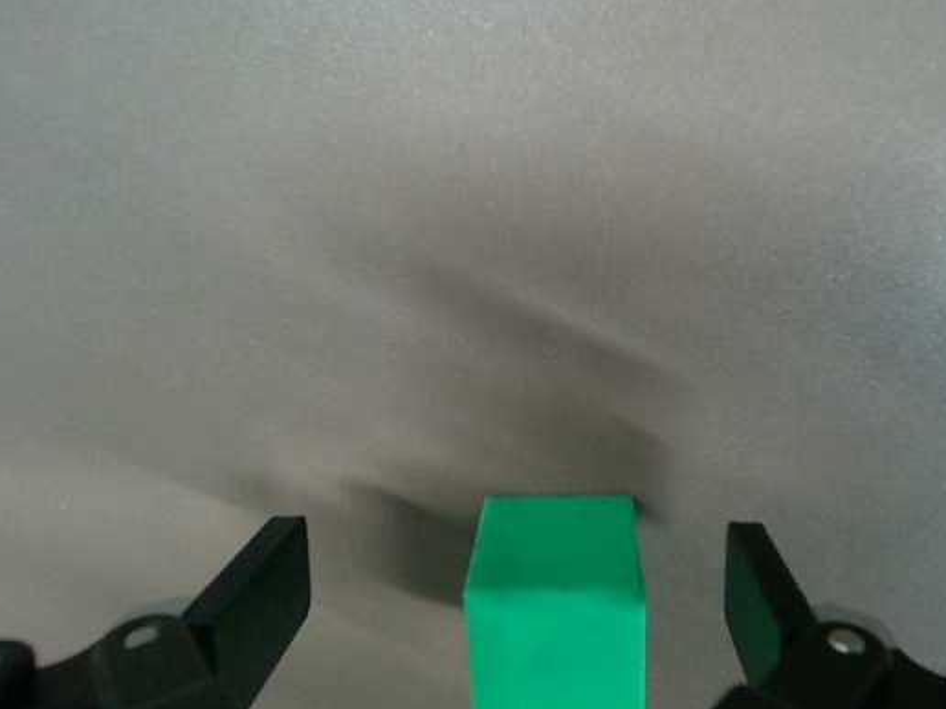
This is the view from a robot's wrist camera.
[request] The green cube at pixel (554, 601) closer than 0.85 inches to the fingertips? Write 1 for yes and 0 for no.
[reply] 0
